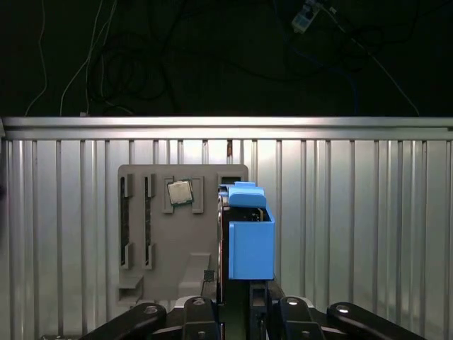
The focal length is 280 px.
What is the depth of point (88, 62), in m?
1.28
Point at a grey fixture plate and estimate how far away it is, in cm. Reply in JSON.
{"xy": [152, 277], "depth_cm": 44.7}
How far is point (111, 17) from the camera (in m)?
1.27
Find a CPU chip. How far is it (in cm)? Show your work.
Location: (180, 192)
Edge pixels: (178, 181), (182, 204)
Apparent size = sqrt((182 - 178)**2 + (204 - 181)**2) = 23 px
True size ~ 3.7 cm
Depth = focal length * true size / apparent size = 280 * 3.7 / 23 = 45.0 cm
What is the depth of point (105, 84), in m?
1.27
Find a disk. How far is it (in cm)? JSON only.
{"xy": [249, 237], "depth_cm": 11.7}
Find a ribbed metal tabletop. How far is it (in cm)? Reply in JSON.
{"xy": [354, 213], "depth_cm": 45.3}
